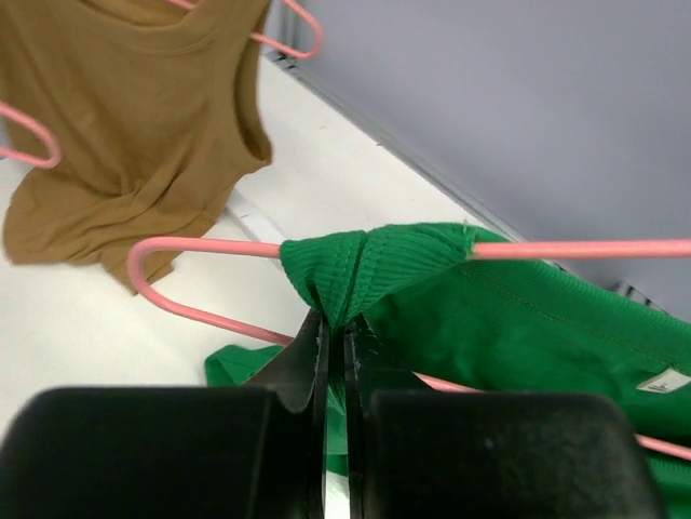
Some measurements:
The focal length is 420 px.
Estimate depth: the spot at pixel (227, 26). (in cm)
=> Estimated at 32.0 centimeters.
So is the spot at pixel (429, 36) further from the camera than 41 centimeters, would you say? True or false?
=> True
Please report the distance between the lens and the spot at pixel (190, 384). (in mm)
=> Around 455 millimeters.
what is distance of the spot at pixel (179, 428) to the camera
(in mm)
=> That's 32 millimeters.
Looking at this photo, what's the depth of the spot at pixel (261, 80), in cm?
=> Maybe 74.4 centimeters.
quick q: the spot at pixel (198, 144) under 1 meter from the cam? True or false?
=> True
